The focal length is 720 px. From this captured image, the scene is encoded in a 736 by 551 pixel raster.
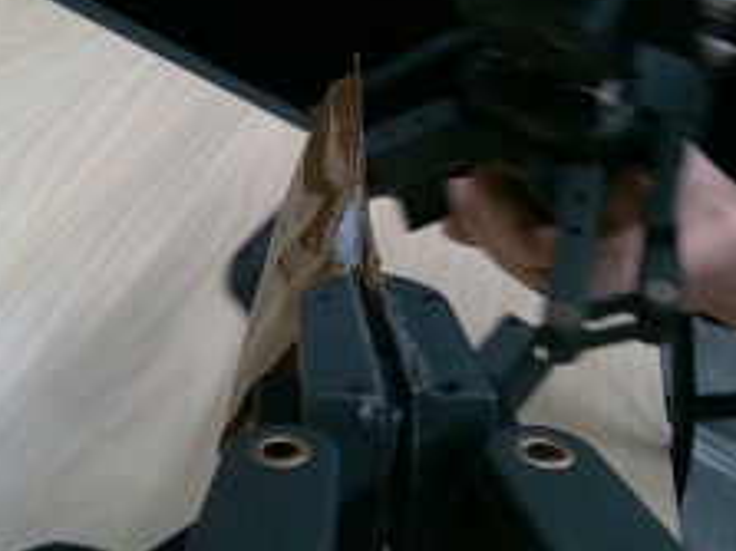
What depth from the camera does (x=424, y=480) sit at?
8.0cm

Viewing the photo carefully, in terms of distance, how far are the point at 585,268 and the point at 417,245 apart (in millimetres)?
233

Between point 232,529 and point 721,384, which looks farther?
point 721,384

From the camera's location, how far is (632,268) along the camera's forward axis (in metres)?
0.211

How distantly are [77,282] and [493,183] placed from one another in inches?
6.91

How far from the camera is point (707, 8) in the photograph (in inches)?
7.96

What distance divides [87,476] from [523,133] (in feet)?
0.599

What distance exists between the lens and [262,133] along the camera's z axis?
434mm

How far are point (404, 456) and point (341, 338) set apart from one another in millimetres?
18

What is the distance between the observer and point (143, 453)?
0.831 feet

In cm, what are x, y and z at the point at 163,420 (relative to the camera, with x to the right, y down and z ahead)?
(-7.8, 5.6, 26.6)

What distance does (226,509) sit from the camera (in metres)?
0.061

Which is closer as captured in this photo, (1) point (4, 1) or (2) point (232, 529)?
(2) point (232, 529)

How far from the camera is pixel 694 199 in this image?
25.7cm

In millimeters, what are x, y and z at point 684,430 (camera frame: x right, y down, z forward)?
(167, 83, 395)

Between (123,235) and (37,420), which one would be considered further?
(123,235)

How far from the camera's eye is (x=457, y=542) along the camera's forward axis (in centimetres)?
8.1

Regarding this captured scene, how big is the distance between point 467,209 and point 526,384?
0.080 metres

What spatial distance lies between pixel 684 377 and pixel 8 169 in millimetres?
363

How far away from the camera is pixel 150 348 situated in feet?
0.942

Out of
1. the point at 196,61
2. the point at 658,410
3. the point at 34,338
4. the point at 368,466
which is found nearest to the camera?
the point at 368,466

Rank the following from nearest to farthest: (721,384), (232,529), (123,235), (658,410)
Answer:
(232,529)
(123,235)
(658,410)
(721,384)

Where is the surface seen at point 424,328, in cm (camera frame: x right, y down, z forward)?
(0.7, 0.7, 9.6)
